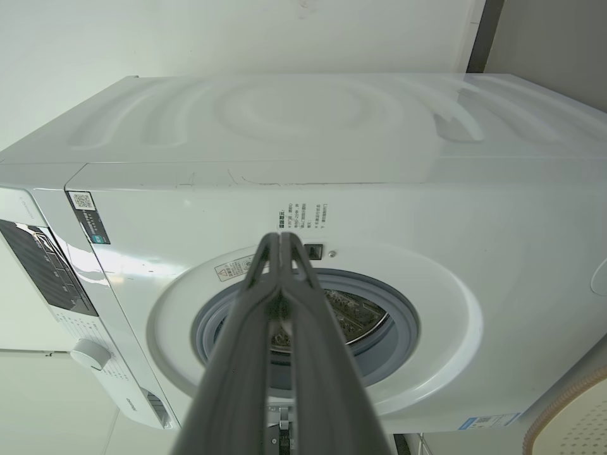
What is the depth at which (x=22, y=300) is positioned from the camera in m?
1.22

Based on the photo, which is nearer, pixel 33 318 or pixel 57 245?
pixel 57 245

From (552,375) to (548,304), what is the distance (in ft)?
0.76

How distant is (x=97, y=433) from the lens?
3.889 ft

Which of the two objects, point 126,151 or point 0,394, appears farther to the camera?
point 0,394

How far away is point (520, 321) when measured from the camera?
1.457 feet

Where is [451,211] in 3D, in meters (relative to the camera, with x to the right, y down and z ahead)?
(0.145, -0.016, 0.318)

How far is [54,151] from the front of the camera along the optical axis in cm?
33.0

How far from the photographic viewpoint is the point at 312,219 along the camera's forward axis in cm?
31.2

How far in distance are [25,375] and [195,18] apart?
1.77m

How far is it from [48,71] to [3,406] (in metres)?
1.50

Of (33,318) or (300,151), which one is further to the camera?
(33,318)

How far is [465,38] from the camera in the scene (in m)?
0.76

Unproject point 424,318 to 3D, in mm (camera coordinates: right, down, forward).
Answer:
(173, 131, 461)

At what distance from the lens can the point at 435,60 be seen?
79.4 centimetres

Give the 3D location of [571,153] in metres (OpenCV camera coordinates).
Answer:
(0.300, -0.083, 0.362)

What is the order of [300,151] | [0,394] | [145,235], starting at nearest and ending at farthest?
[145,235] < [300,151] < [0,394]

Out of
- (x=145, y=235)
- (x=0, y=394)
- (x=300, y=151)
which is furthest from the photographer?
(x=0, y=394)

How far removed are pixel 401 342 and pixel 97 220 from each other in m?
0.45

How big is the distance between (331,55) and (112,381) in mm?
852

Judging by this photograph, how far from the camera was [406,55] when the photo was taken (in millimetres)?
780

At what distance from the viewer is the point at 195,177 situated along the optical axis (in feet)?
0.96

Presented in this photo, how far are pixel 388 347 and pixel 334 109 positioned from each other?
0.40m
